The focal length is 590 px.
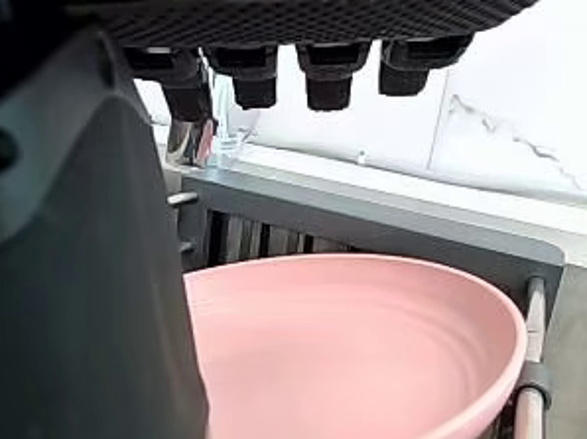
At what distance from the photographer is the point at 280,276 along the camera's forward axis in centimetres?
30.8

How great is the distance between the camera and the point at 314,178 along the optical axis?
0.457 metres

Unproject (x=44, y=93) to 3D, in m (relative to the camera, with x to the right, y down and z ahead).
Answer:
(-0.020, -0.010, 0.047)

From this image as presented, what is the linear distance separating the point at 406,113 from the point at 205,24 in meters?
0.413

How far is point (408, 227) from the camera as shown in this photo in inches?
12.77

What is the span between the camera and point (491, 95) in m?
0.436

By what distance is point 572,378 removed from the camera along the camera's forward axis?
290 mm

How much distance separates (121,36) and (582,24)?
41.8 centimetres

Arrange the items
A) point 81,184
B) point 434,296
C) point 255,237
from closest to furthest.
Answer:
1. point 81,184
2. point 434,296
3. point 255,237

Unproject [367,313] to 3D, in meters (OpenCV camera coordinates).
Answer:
(0.035, 0.045, 0.280)

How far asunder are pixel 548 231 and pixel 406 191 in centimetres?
12.7

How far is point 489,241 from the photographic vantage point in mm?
311

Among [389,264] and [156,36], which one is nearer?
[156,36]

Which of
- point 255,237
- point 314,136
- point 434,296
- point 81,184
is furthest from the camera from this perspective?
point 314,136

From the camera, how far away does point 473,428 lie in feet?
0.519

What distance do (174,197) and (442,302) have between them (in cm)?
17.7

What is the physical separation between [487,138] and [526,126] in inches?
1.12

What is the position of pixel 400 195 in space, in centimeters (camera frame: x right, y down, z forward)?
(8.0, -1.7, 43.9)

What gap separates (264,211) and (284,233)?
0.060 ft

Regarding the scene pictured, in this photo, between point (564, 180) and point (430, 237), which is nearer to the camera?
point (430, 237)

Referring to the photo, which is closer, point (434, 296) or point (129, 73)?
point (129, 73)

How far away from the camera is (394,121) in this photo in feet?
1.537

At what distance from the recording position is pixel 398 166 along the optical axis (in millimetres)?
474
